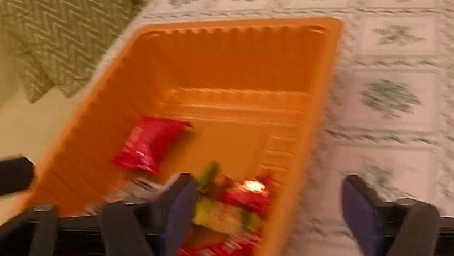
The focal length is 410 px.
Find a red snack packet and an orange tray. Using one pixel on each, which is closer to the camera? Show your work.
Red snack packet: at (148, 142), depth: about 34.1 cm
Orange tray: at (249, 84), depth: about 39.5 cm
Depths: 34.1 < 39.5
Closer: red snack packet
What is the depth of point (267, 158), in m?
0.332
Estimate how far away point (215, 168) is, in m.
0.305
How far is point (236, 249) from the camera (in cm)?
25.6
